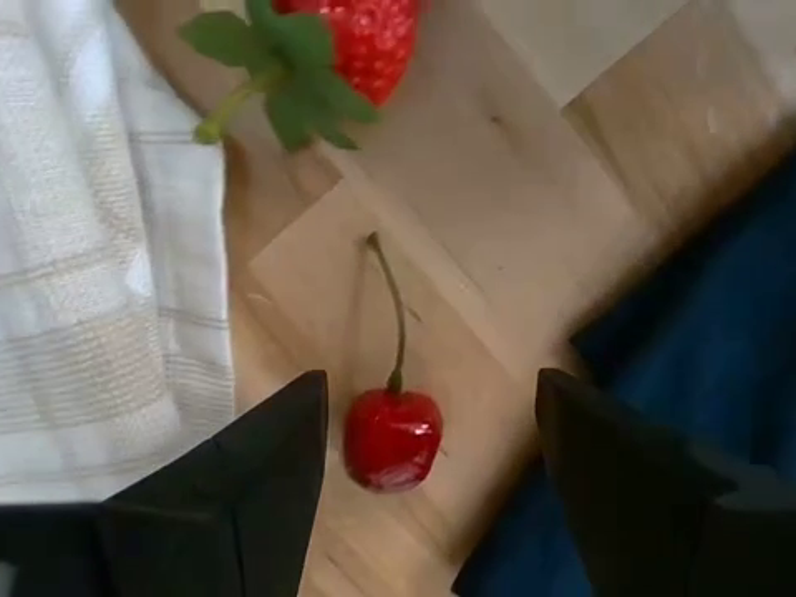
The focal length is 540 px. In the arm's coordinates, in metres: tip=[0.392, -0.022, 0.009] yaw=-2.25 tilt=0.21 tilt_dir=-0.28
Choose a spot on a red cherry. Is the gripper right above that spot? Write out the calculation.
Red cherry: pixel (392, 435)
Where the gripper would land: (440, 367)
Offset right in the image ≈ -0.010 m
Offset up in the image ≈ -0.010 m
Image right, in the arm's axes = (cos(yaw), sin(yaw)) = (cos(-2.25), sin(-2.25)) = (-0.628, -0.778)
Image up, in the arm's axes = (-sin(yaw), cos(yaw)) = (0.778, -0.628)
Move = offset right · image right + offset up · image up = -0.010 · (-0.628, -0.778) + (-0.010) · (0.778, -0.628) = (-0.002, 0.014) m
New position = tip + move = (0.392, -0.022) + (-0.002, 0.014) = (0.390, -0.008) m
Distance to move = √((-0.002)² + 0.014²) = 0.014 m
Lined up (within 0.02 m)? 0.014 < 0.02, so yes
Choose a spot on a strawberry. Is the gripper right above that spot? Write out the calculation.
Strawberry: pixel (344, 33)
Where the gripper would land: (440, 367)
Offset right in the image ≈ -0.016 m
Offset up in the image ≈ 0.063 m
Image right, in the arm's axes = (cos(yaw), sin(yaw)) = (cos(-2.25), sin(-2.25)) = (-0.628, -0.778)
Image up, in the arm's axes = (-sin(yaw), cos(yaw)) = (0.778, -0.628)
Move = offset right · image right + offset up · image up = -0.016 · (-0.628, -0.778) + 0.063 · (0.778, -0.628) = (0.059, -0.027) m
New position = tip + move = (0.392, -0.022) + (0.059, -0.027) = (0.451, -0.049) m
Distance to move = √(0.059² + (-0.027)²) = 0.065 m
Lined up (within 0.02 m)? 0.065 ≥ 0.02, so no
